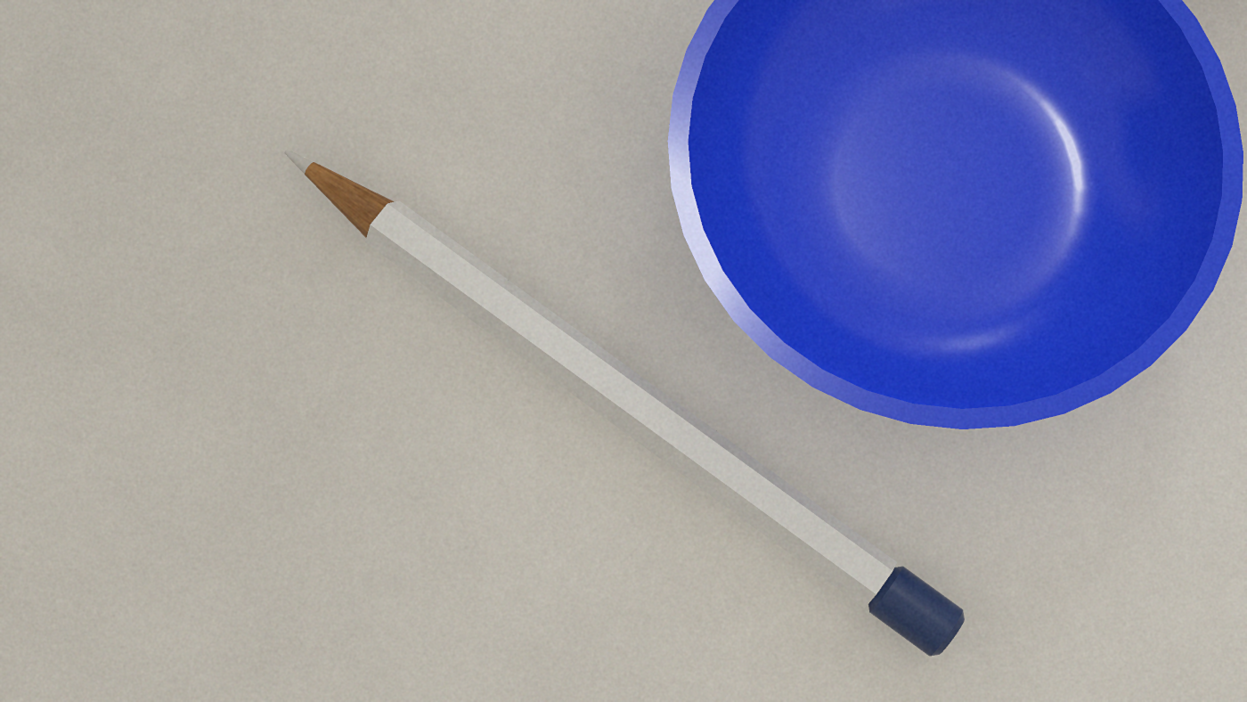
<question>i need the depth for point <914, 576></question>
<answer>25.2 cm, roughly.</answer>
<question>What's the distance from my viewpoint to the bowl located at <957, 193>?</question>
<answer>About 26.9 cm from the camera.</answer>
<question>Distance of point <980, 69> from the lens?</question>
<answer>Roughly 27.4 cm from the viewpoint.</answer>
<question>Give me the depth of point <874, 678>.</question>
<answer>I'd estimate 25.5 cm.</answer>
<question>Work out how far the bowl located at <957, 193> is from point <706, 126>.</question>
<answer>It comes to 4.2 cm.</answer>
